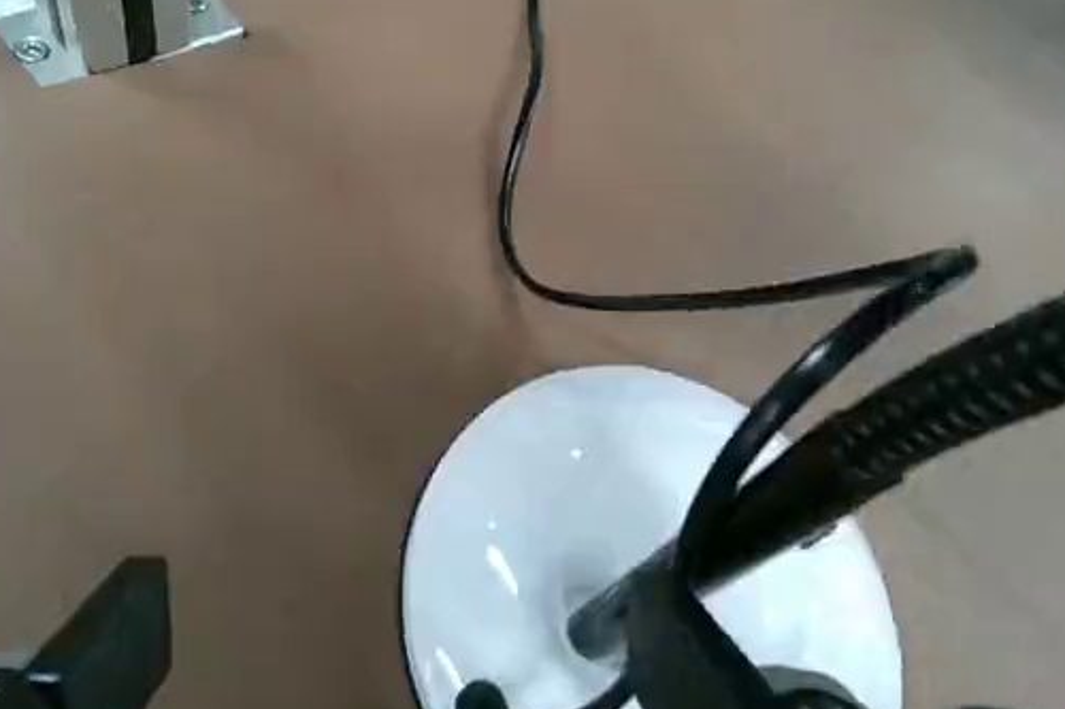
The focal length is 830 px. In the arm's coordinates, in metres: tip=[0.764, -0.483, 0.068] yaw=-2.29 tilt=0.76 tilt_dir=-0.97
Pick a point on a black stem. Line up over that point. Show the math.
Black stem: at (769, 488)
Where the gripper would land: (366, 646)
Error right in the picture ≈ 0.044 m
Error up in the picture ≈ 0.000 m
Picture right, in the arm's axes = (cos(yaw), sin(yaw)) = (cos(-2.29), sin(-2.29)) = (-0.659, -0.752)
Picture up, in the arm's axes = (-sin(yaw), cos(yaw)) = (0.752, -0.659)
Move = error right × picture right + error up × picture up = 0.044 × (-0.659, -0.752) + 0.000 × (0.752, -0.659) = (-0.029, -0.033) m
New position = tip + move = (0.764, -0.483) + (-0.029, -0.033) = (0.735, -0.516) m
Distance to move = √((-0.029)² + (-0.033)²) = 0.044 m
Lined up before moving (within 0.02 m)? 0.044 ≥ 0.02, so no
